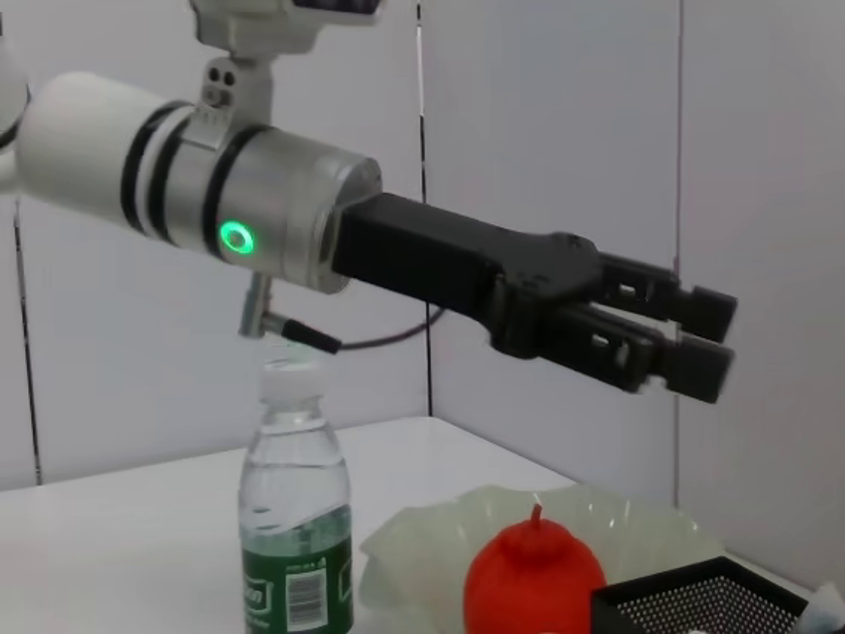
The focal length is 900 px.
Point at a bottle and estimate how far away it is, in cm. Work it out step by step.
Position in the image: (295, 516)
Opposite edges: (237, 492), (348, 490)
Size in the image = √((348 - 237)² + (492 - 490)²) = 111 px
Real size ≈ 5.8 cm
Distance from the camera = focal length × real size / size in the image = 900 × 5.8 / 111 = 47.0 cm
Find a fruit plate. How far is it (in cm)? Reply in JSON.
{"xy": [426, 552], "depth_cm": 57.7}
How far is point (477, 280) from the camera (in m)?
0.349
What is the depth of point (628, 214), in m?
0.713
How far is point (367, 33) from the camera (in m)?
0.938
